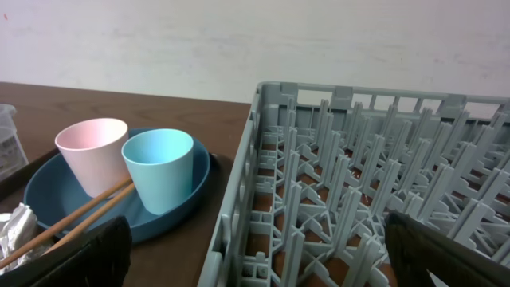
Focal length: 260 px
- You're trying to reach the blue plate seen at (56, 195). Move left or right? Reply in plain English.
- Relative to my fingers, the blue plate seen at (56, 195) is on my left.
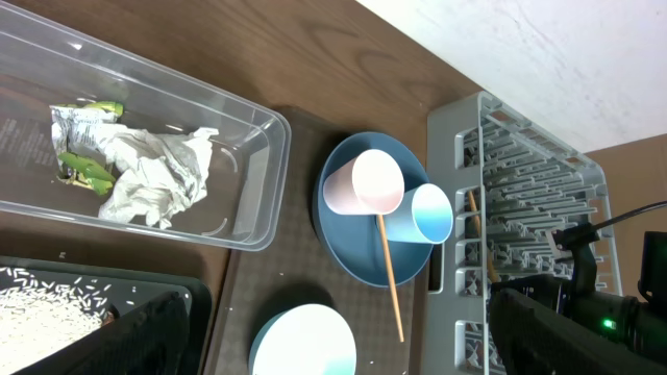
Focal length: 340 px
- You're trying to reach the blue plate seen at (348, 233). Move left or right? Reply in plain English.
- Relative to my fingers, the blue plate seen at (348, 233) is on my right.
